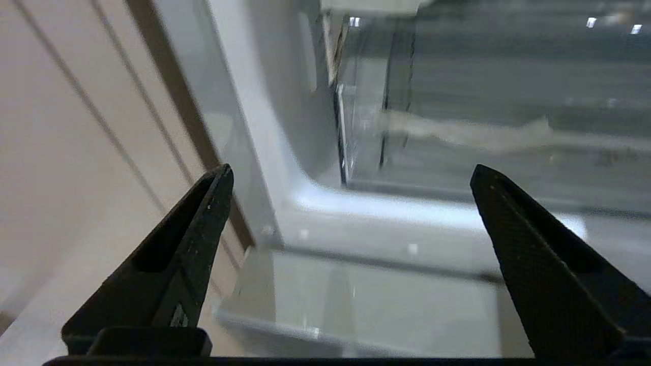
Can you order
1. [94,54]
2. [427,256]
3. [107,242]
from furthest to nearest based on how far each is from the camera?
[107,242]
[427,256]
[94,54]

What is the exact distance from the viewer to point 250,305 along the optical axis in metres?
0.218

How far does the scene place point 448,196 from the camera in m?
0.193

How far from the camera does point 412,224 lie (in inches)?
7.68

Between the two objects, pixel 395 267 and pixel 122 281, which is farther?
pixel 395 267

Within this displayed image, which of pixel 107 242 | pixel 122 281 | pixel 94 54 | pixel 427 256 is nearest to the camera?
pixel 122 281

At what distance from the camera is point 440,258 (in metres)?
0.201

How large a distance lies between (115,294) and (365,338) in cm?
16.4

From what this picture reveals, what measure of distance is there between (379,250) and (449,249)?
41 mm

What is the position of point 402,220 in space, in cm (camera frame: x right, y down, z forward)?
(4.3, 2.3, 19.5)

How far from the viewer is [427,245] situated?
0.197 m

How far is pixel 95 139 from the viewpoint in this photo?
201 mm

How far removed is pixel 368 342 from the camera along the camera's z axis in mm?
198

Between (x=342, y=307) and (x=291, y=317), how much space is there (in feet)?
0.108

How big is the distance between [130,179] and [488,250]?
0.236 meters

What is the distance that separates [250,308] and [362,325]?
0.074 meters

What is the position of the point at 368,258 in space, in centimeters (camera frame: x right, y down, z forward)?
(2.6, 5.0, 21.6)

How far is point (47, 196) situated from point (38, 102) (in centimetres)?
11.5

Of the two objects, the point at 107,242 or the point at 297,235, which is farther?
the point at 107,242

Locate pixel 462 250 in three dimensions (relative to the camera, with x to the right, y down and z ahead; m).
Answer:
(0.078, 0.041, 0.195)

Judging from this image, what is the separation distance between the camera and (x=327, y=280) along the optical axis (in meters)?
0.224

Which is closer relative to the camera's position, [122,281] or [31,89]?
[122,281]

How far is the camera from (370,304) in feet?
0.697
